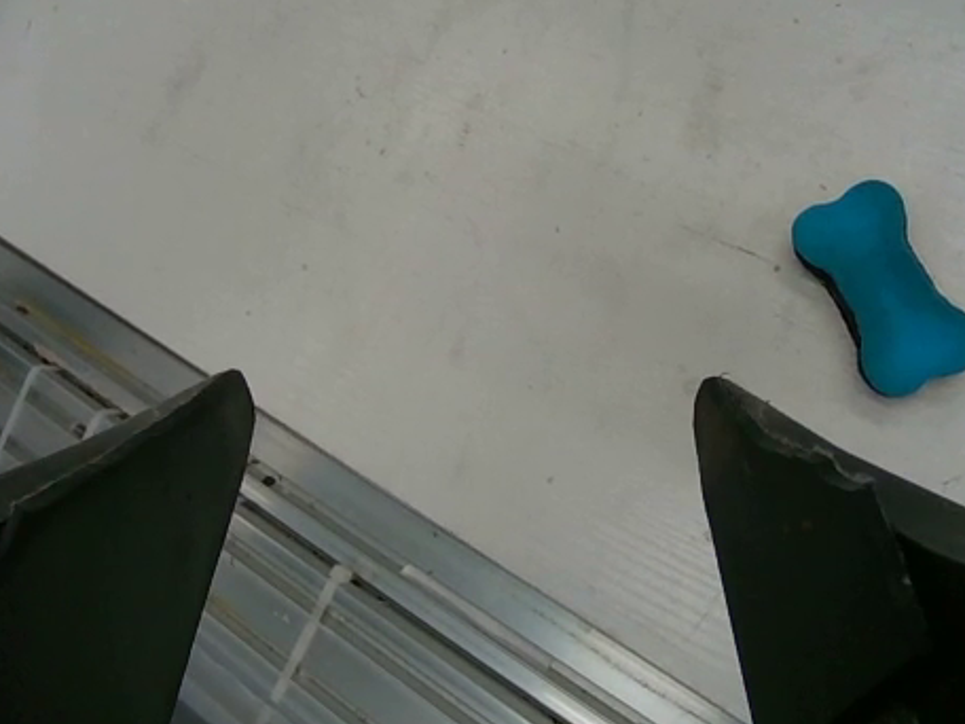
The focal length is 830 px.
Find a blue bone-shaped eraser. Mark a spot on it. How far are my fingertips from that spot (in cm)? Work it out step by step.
Where the fingertips would meet: at (471, 390), depth ≈ 14.9 cm
Blue bone-shaped eraser: at (887, 291), depth ≈ 27.9 cm
Ahead = object depth - fingertip depth = 27.9 - 14.9 = 13.0 cm
Right of the fingertips ≈ 13.5 cm
Down from the fingertips ≈ -1.9 cm
Straight-line distance = √(ahead² + right² + down²) = √(13.0² + 13.5² + (-1.9)²) = 18.8 cm
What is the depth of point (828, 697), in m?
0.090
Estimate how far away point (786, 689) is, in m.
0.103
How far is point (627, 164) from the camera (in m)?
0.342
